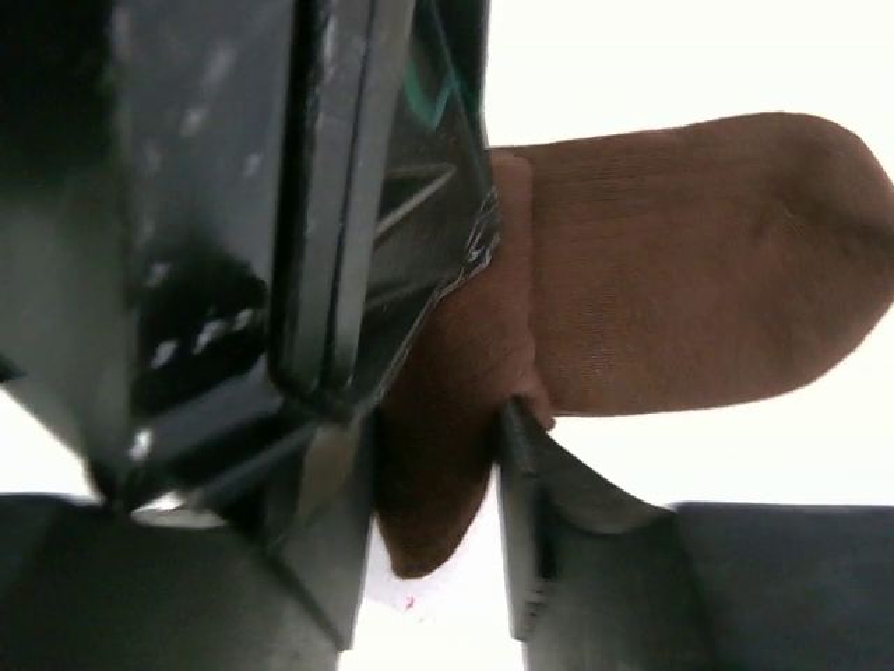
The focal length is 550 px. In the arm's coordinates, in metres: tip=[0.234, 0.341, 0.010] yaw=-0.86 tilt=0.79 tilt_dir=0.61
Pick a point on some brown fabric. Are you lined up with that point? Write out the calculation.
Brown fabric: pixel (703, 264)
Going straight down, the gripper lands at: (438, 400)
Offset right in the image: about 0.072 m
Offset up in the image: about 0.037 m
Image right, in the arm's axes = (cos(yaw), sin(yaw)) = (cos(-0.86), sin(-0.86)) = (0.652, -0.758)
Image up, in the arm's axes = (-sin(yaw), cos(yaw)) = (0.758, 0.652)
Move = offset right * image right + offset up * image up = 0.072 * (0.652, -0.758) + 0.037 * (0.758, 0.652) = (0.075, -0.030) m
New position = tip + move = (0.234, 0.341) + (0.075, -0.030) = (0.309, 0.311) m
Length of the move = sqrt(0.075^2 + (-0.030)^2) = 0.081 m
Lined up (within 0.02 m)? 0.081 >= 0.02, so no
